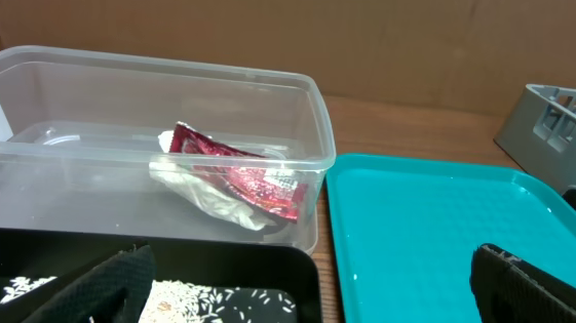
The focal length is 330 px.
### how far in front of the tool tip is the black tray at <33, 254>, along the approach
I'd say 0.103 m.

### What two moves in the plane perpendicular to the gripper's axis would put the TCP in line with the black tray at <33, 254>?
Move 0.199 m left and 0.105 m down.

